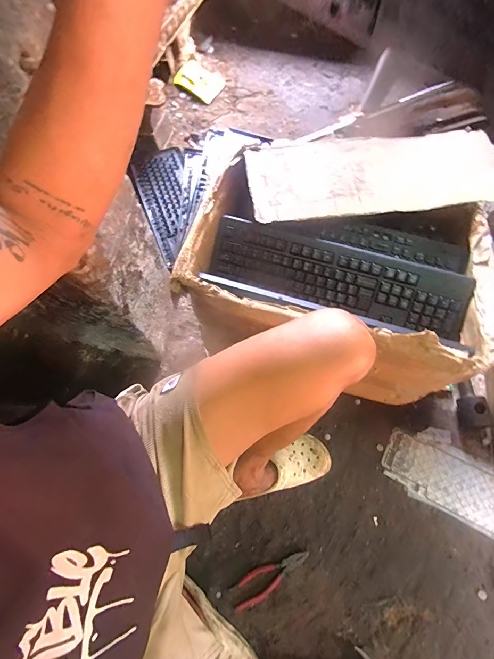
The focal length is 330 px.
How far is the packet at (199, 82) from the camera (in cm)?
125.9
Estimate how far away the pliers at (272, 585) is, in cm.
67.3
